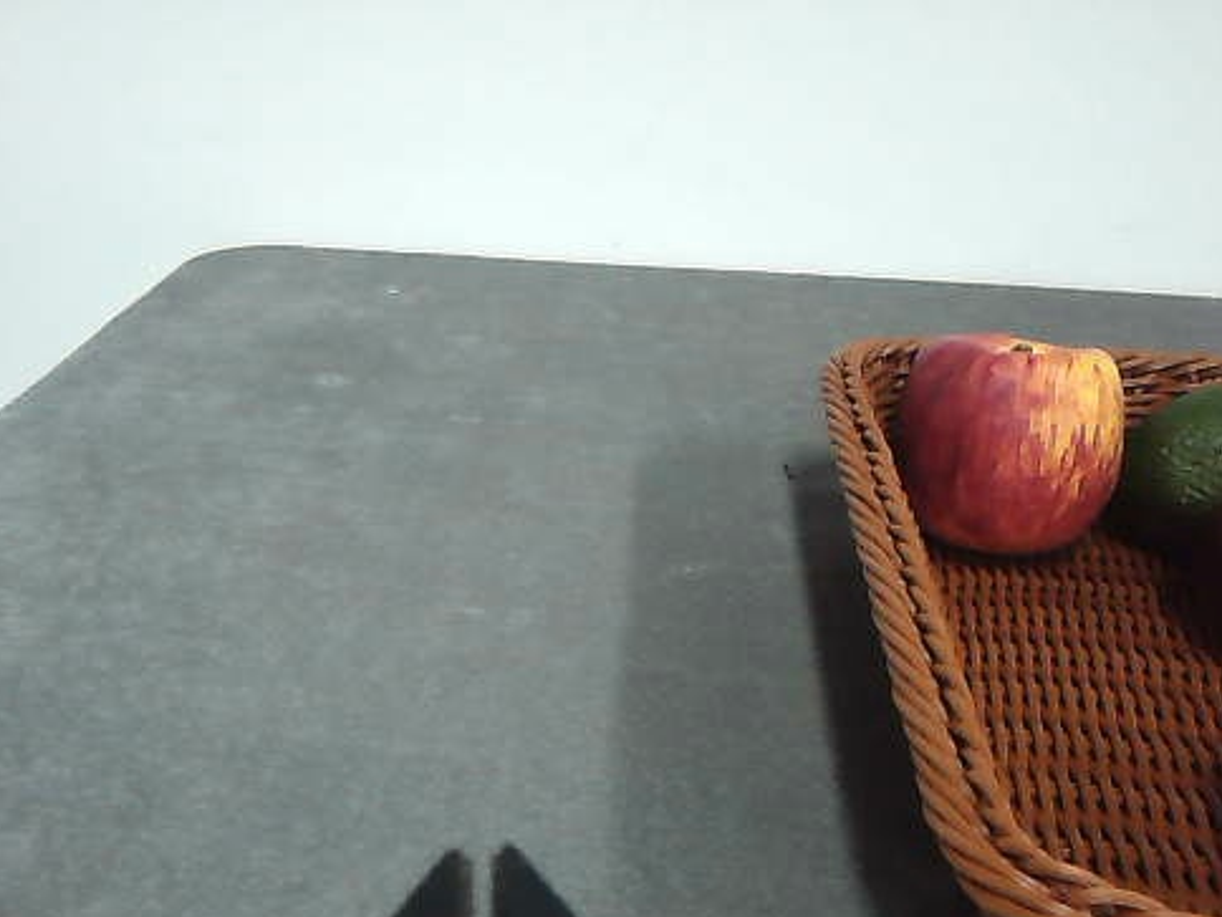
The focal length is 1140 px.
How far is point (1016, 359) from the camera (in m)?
0.362
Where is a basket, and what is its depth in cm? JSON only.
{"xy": [1084, 733], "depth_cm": 31.4}
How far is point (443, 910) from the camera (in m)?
0.106
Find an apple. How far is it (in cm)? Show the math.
Pixel: (1011, 423)
Edges: (1011, 337), (1011, 551)
Apparent size = 551 - 337 = 214 px
Real size ≈ 6.9 cm
Distance from the camera = focal length * real size / apparent size = 1140 * 6.9 / 214 = 36.8 cm
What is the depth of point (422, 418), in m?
0.506
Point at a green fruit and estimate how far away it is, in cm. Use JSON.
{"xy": [1203, 448], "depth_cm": 36.7}
